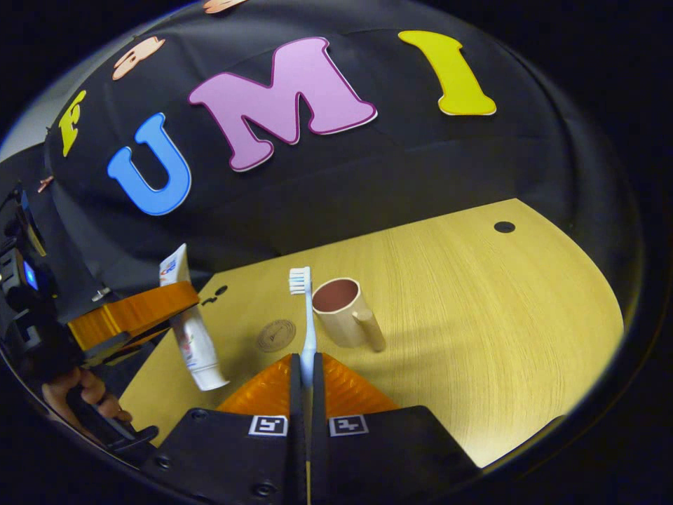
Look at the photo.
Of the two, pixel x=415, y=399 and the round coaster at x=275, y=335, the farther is the round coaster at x=275, y=335.
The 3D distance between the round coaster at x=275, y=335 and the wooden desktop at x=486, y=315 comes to 39.9 cm.
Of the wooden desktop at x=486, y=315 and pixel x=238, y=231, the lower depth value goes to the wooden desktop at x=486, y=315.
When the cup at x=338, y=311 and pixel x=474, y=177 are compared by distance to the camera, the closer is the cup at x=338, y=311.
